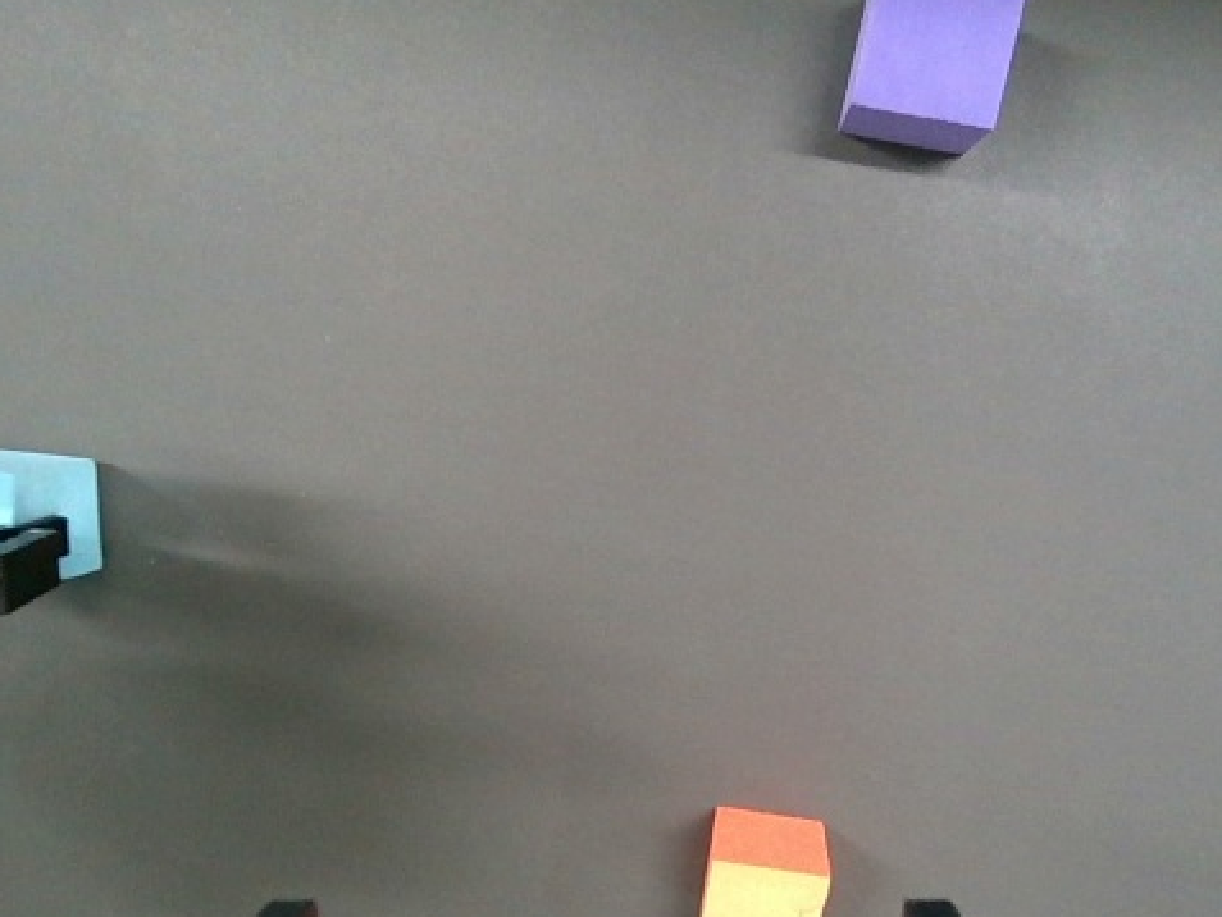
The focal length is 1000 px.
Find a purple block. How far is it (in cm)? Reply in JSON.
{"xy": [938, 24], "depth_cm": 40.8}
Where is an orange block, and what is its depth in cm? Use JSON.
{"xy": [767, 887], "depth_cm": 49.3}
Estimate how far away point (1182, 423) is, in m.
0.486
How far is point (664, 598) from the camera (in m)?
0.527
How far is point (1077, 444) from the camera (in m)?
0.493
